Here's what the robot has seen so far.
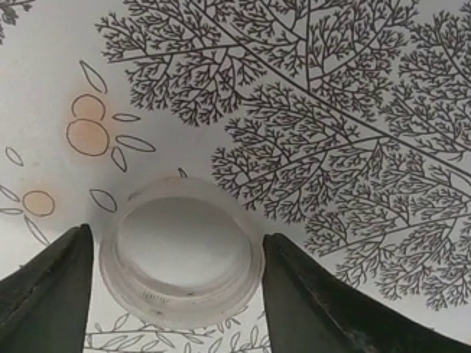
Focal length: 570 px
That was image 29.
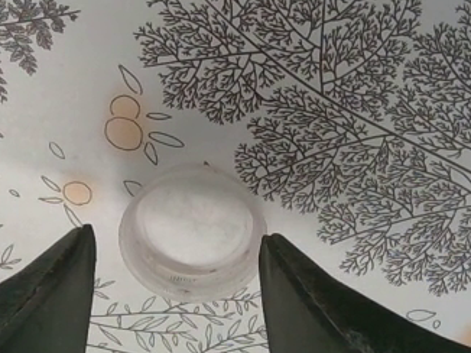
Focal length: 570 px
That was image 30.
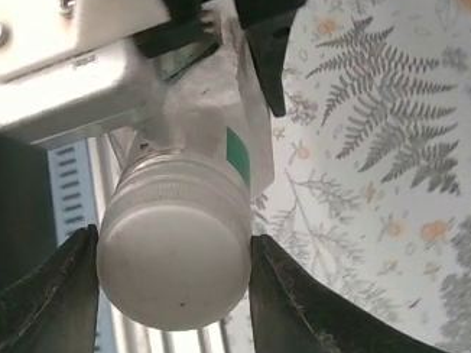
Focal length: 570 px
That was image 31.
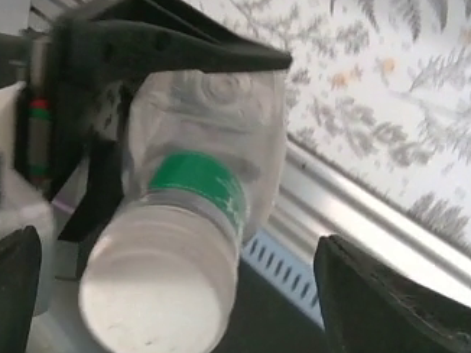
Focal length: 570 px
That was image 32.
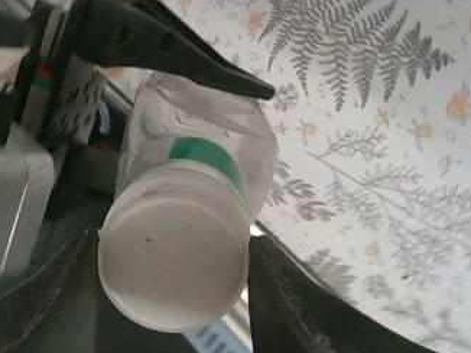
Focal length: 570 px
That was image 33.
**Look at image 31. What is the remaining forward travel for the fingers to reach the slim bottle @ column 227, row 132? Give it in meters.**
0.046m from the fingertips.

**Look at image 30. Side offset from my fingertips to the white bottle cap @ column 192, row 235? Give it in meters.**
0.004m to the right, more or less.

